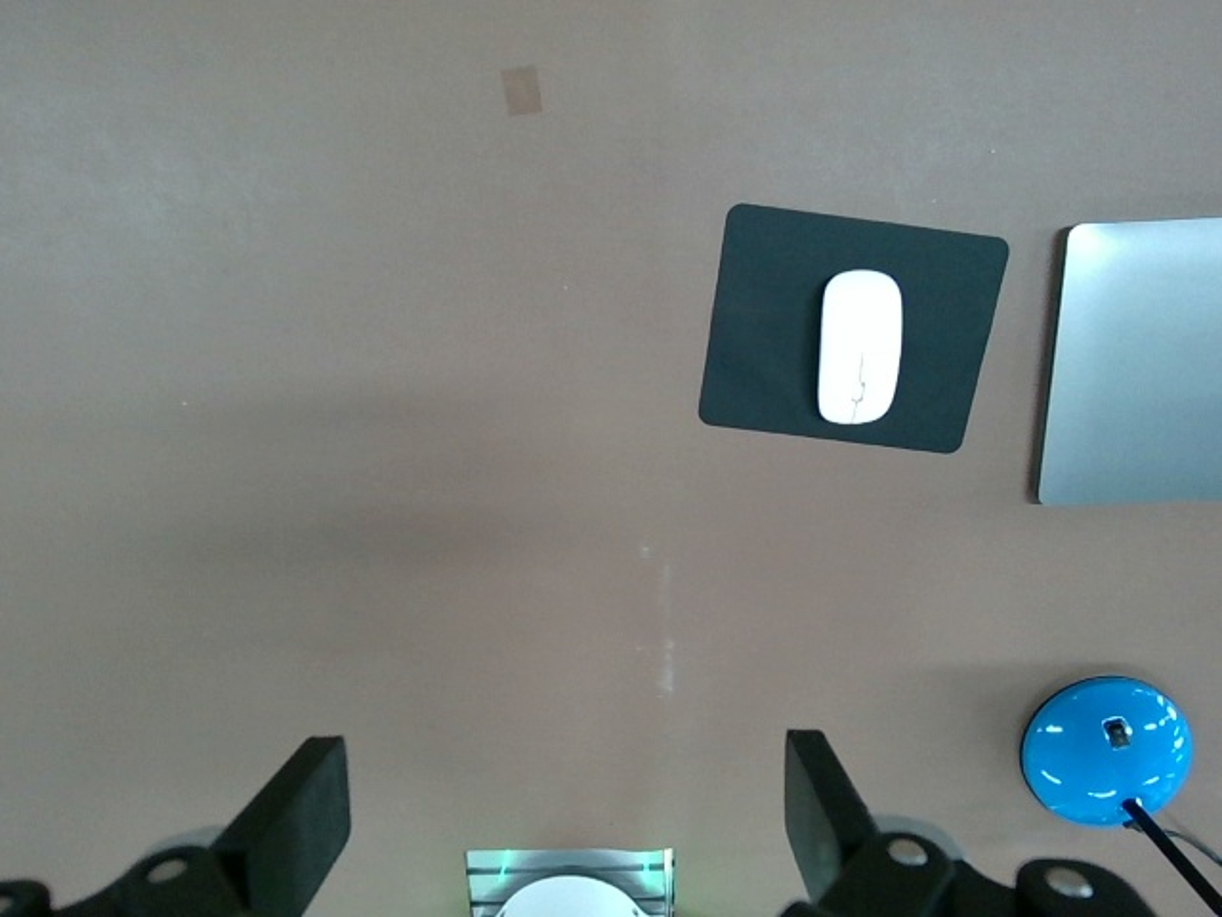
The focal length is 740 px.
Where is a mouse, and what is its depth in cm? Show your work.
Location: (863, 304)
Endpoints: (855, 422), (865, 270)
Size in pixels = sqrt((865 - 855)^2 + (422 - 270)^2) = 152 px
True size: about 11.1 cm
Depth = focal length * true size / size in pixels = 740 * 11.1 / 152 = 54.0 cm
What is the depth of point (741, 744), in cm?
65.2
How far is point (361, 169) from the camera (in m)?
0.52
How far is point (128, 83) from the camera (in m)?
0.51
